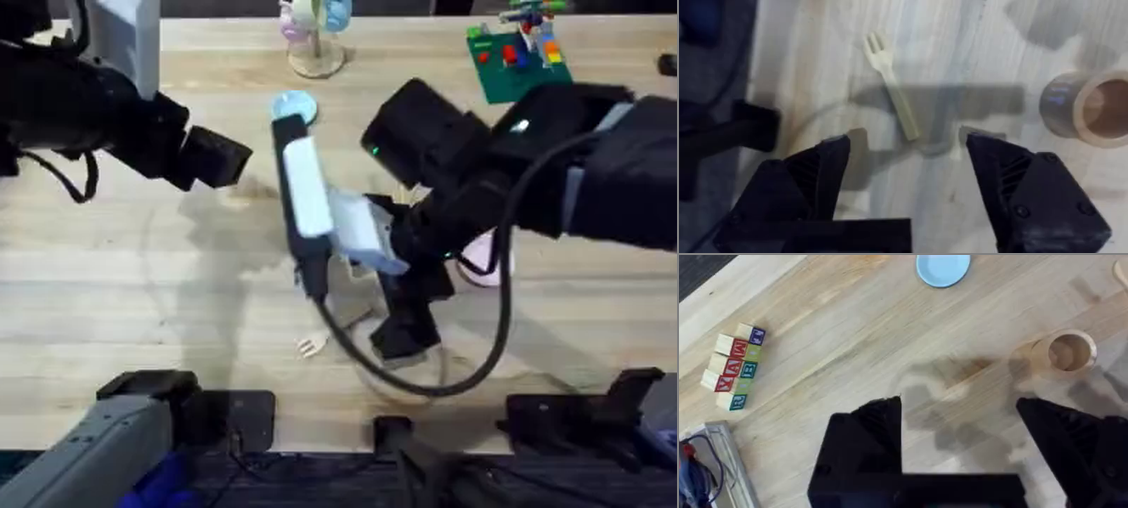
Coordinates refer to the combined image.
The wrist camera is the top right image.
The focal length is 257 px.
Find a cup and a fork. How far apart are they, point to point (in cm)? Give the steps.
Cup: at (1090, 105), depth ~ 23.1 cm
Fork: at (891, 83), depth ~ 25.7 cm
Gap across the image ~ 18.2 cm
Depth gap = 25.7 - 23.1 = 2.6 cm
Total distance = sqrt(gap across the image**2 + depth gap**2) = sqrt(18.2**2 + 2.6**2) = 18.4 cm
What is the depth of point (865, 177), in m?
0.28
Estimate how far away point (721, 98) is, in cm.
115.5
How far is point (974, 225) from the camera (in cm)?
27.3
